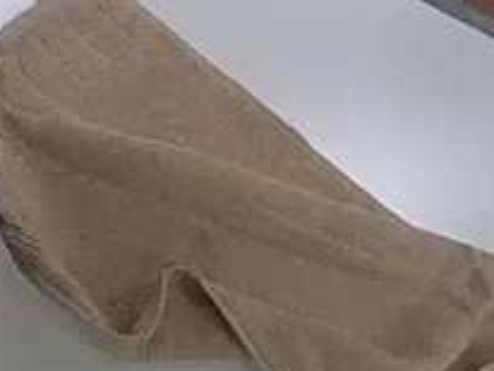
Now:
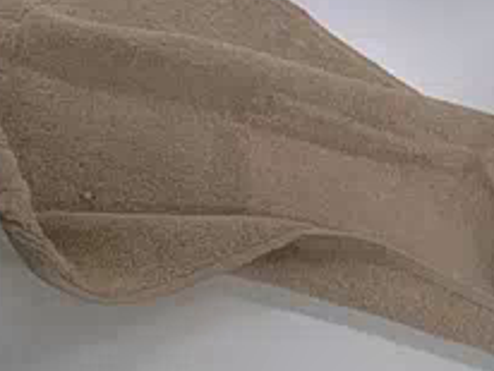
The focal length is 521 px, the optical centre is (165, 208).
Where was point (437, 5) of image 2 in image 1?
[468, 140]
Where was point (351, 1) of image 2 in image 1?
[391, 133]
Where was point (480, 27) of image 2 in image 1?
out of view
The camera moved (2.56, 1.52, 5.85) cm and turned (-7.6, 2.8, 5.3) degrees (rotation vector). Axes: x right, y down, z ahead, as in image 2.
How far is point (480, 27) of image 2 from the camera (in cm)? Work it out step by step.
Match in image 1: out of view, so can't triangulate
Depth by eye ≈ 45.1 cm
